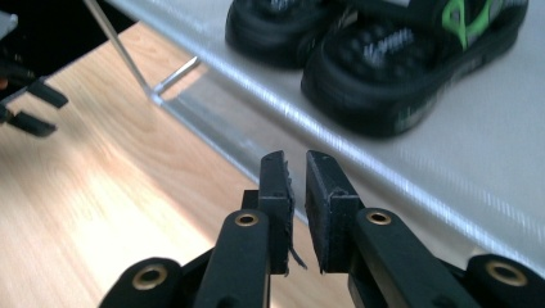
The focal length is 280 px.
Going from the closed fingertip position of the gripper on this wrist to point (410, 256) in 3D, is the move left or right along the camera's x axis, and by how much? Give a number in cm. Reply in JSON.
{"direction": "right", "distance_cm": 2.0}

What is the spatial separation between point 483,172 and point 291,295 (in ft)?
0.721

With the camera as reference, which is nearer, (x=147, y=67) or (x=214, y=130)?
(x=214, y=130)

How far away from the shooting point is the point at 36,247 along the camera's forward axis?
0.328 meters

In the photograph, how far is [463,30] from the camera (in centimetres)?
13.6

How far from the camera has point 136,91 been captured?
433 mm

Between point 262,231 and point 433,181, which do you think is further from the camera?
point 433,181

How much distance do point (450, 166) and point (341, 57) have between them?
3.20 inches

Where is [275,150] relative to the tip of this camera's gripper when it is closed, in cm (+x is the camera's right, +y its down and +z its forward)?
(-0.4, -1.1, 25.6)

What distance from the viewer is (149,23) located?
21.2cm

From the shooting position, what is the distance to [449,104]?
165mm

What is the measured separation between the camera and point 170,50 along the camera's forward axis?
0.473m

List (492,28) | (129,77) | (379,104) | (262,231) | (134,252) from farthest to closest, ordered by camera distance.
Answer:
(129,77), (134,252), (492,28), (379,104), (262,231)

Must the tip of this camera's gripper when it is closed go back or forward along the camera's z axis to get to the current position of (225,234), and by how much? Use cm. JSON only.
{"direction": "back", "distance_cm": 4.8}

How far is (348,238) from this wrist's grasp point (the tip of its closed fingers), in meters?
0.041

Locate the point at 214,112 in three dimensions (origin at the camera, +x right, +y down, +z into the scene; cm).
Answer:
(-8.4, -6.0, 40.4)

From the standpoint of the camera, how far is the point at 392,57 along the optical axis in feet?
0.485

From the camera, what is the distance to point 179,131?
1.288ft

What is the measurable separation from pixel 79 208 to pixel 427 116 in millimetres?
391

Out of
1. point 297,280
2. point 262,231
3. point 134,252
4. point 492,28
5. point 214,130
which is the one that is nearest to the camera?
point 262,231

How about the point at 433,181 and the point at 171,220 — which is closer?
the point at 433,181

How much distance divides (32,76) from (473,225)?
475 mm

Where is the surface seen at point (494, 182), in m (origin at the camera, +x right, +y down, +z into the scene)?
(0.111, 0.015, 0.139)

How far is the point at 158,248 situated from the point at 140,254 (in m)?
0.021

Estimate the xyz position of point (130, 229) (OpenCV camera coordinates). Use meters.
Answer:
(-0.169, 0.090, 0.331)

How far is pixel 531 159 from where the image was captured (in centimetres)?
14.4

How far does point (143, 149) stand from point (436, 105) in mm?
351
